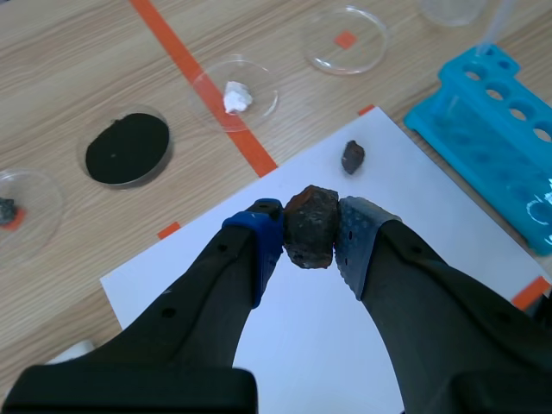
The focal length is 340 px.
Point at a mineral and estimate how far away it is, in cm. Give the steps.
Position in the image: (312, 221)
Edge pixels: (311, 185), (311, 268)
Span in pixels = 268 - 185 = 83 px
Physical span ≈ 3.5 cm
Depth = focal length · physical span / span in pixels = 340 · 3.5 / 83 = 14.3 cm
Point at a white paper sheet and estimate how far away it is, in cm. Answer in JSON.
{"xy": [310, 345], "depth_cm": 25.5}
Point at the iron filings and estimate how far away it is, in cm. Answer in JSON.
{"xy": [126, 150], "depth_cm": 32.2}
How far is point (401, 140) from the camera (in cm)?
31.7
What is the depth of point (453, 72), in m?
0.254
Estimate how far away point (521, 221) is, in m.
0.268
